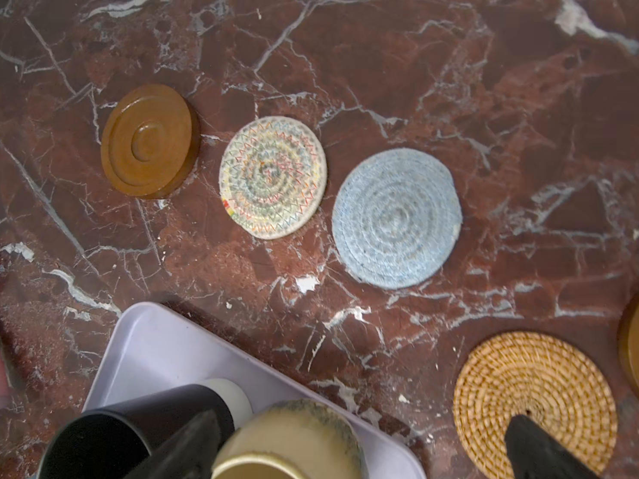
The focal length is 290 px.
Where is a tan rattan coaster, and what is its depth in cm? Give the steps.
Position in the image: (525, 374)
Edges: (455, 425), (609, 389)
Span in pixels = √((609 − 455)² + (425 − 389)²) = 158 px
Actual span ≈ 10.8 cm
Distance from the camera = focal length × actual span ÷ span in pixels = 290 × 10.8 ÷ 158 = 19.8 cm
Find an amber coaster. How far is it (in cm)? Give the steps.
Position in the image: (151, 130)
Edges: (142, 197), (158, 84)
Span in pixels = √((158 − 142)² + (197 − 84)²) = 114 px
Actual span ≈ 10.9 cm
Distance from the camera = focal length × actual span ÷ span in pixels = 290 × 10.9 ÷ 114 = 27.7 cm
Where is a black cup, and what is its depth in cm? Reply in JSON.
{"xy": [108, 440], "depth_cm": 19.5}
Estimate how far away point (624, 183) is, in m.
0.213
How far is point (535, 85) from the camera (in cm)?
23.2
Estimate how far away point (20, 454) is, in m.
0.303
